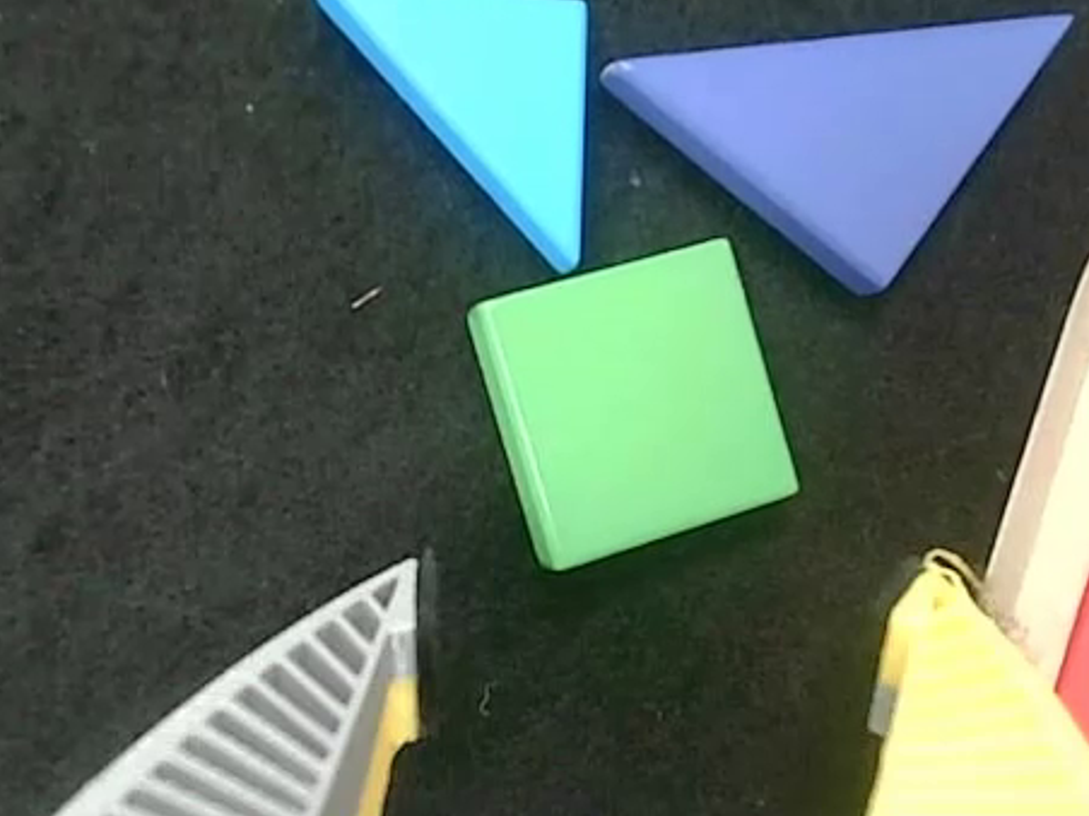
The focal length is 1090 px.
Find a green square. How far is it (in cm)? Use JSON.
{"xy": [634, 400], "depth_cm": 13.9}
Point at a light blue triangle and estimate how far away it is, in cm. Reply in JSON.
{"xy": [487, 80], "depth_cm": 13.6}
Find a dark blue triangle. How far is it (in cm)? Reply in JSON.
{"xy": [839, 119], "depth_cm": 14.4}
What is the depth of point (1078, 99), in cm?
15.8
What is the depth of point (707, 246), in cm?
14.1
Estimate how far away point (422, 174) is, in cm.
14.3
